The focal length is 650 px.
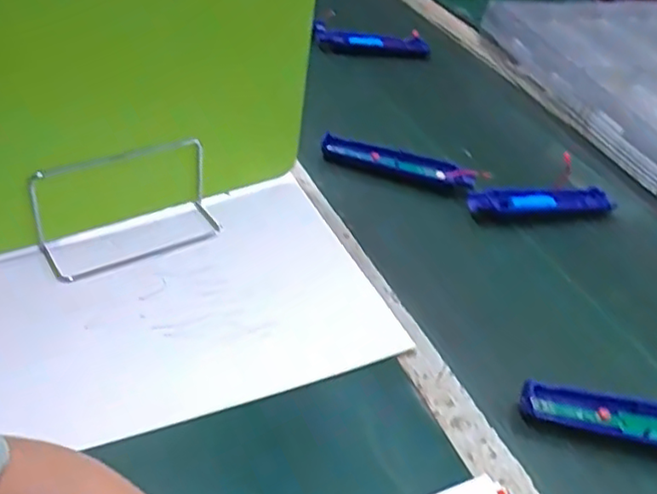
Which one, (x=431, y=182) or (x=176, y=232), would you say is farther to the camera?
(x=431, y=182)

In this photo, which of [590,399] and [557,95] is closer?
[590,399]

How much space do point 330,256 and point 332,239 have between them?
1.8cm

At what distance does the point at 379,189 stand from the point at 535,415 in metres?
0.332

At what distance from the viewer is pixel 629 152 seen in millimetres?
809

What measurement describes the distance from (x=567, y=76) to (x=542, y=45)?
6.6cm

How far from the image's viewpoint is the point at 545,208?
70.4cm

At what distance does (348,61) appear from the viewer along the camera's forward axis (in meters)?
0.970

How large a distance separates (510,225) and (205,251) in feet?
1.045

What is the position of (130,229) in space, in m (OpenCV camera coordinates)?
(-0.179, -0.016, 0.589)

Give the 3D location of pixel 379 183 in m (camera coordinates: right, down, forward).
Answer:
(0.058, -0.072, 0.742)

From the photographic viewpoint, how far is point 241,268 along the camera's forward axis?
2.090ft

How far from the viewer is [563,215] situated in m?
0.704

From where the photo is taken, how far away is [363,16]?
104.0 centimetres

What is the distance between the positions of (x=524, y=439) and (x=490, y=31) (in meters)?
0.710

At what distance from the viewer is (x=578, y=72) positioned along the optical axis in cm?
88.5

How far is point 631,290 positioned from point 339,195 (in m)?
0.325

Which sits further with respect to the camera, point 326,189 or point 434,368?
point 326,189

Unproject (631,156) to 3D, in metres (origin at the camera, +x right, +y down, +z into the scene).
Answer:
(0.374, -0.112, 0.804)

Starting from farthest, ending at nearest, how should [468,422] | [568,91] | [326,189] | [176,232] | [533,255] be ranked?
[568,91]
[326,189]
[533,255]
[176,232]
[468,422]

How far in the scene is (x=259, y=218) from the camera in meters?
0.646

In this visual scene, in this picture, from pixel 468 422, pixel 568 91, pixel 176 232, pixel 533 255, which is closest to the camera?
pixel 468 422

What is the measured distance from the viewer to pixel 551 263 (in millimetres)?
667
